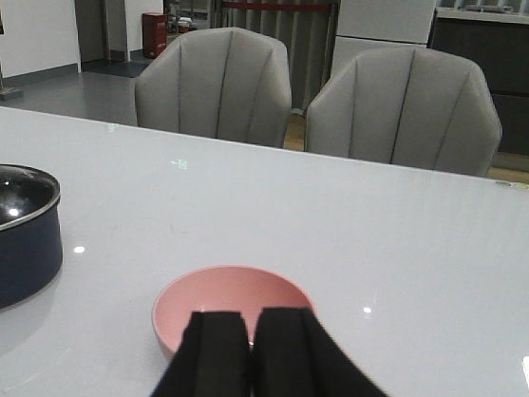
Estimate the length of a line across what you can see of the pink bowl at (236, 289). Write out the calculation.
Actual size: about 13.2 cm
Edge pixels: (153, 319), (301, 290)
Apparent size = sqrt((301 - 153)^2 + (319 - 290)^2) = 151 px
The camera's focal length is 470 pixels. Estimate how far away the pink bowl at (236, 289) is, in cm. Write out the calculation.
Distance = focal length * actual size / apparent size = 470 * 13.2 / 151 = 41.1 cm
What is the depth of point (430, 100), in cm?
123.1
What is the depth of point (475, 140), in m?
1.15
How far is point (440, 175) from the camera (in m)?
0.87
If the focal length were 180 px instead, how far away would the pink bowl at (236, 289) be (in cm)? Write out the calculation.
Distance = focal length * actual size / apparent size = 180 * 13.2 / 151 = 15.7 cm
